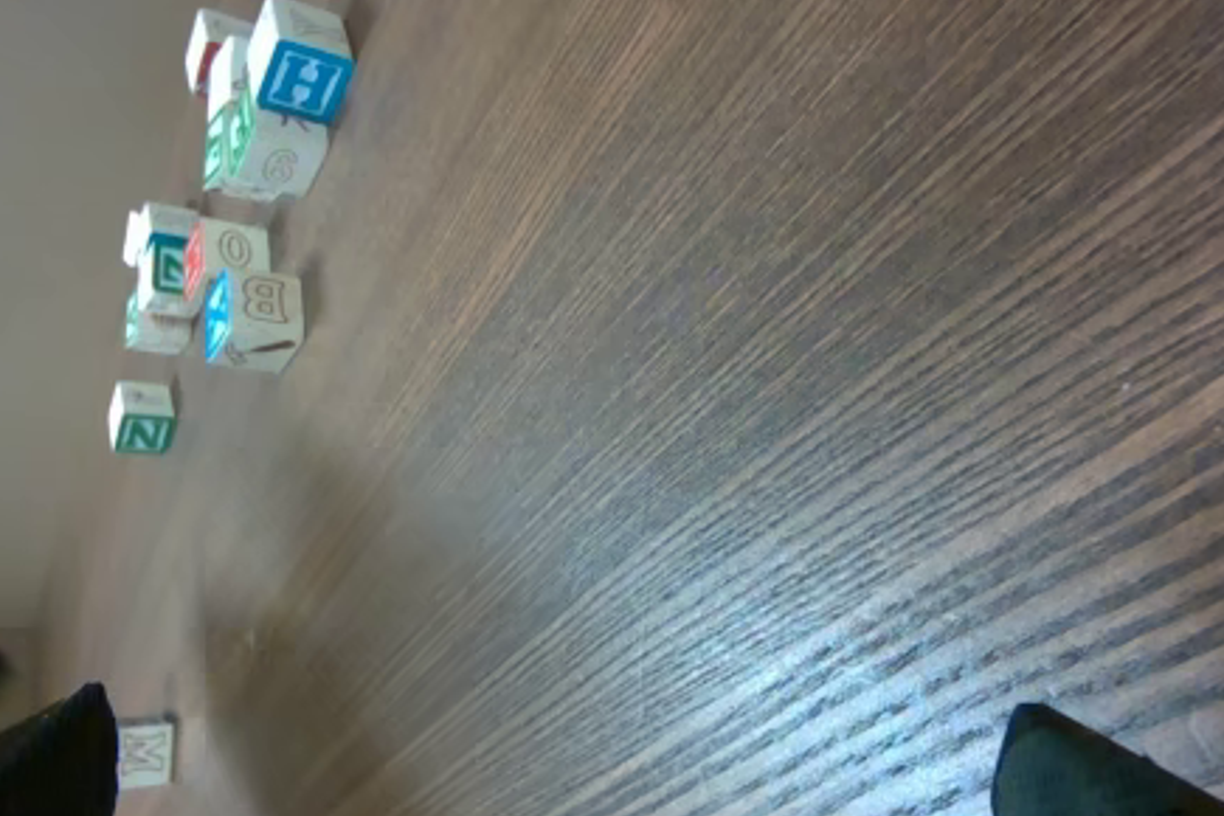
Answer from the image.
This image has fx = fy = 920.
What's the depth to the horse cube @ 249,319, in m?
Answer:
around 0.346 meters
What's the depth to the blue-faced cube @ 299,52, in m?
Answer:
around 0.331 meters
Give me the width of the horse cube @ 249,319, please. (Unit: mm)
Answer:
around 37 millimeters
